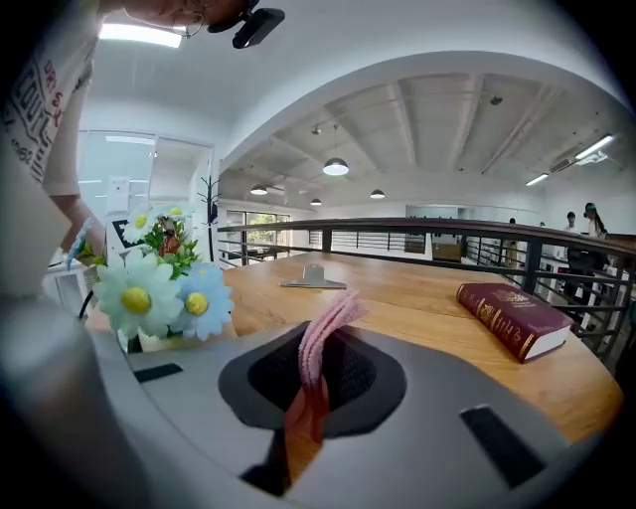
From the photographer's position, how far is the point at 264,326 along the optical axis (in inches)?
8.76

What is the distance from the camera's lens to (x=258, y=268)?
55.4cm

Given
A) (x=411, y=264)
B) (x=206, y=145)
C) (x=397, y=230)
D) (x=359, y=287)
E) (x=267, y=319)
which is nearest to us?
(x=267, y=319)

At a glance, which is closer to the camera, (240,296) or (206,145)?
(240,296)

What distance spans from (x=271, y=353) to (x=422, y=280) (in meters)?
0.512

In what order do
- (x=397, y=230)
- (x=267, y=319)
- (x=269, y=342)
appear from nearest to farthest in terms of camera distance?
(x=269, y=342)
(x=267, y=319)
(x=397, y=230)

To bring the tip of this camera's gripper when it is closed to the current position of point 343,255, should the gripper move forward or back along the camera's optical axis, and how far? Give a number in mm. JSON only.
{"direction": "forward", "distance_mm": 734}

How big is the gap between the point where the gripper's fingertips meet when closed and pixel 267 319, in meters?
0.173

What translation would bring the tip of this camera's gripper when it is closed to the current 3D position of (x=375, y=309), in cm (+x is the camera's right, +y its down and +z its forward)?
(11.9, 6.4, 17.1)

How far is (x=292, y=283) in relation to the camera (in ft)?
1.299

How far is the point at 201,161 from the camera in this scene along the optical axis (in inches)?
73.19

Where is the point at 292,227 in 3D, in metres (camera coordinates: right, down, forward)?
(-0.218, -0.199, 1.244)

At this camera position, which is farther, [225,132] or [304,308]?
[225,132]

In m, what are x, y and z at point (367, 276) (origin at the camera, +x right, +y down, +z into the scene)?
(0.160, 0.086, 0.478)

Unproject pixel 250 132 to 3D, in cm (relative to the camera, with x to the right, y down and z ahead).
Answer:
(-81.8, -142.7, 145.2)

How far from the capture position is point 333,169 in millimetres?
2650

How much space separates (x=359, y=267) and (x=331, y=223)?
497mm

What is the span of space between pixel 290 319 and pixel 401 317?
20.2 cm

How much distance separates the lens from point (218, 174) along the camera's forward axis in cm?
195.9

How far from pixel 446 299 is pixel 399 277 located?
7.00 inches

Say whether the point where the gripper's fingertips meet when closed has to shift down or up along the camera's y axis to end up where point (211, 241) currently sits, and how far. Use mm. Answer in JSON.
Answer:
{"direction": "up", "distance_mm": 193}

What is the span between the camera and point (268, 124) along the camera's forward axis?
131.5 centimetres

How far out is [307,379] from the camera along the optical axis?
80 mm

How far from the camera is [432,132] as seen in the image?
2.616 metres

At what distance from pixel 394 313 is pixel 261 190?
15.594 feet

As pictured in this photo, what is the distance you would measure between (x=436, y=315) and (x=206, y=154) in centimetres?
303.4

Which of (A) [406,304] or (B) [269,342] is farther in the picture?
(A) [406,304]
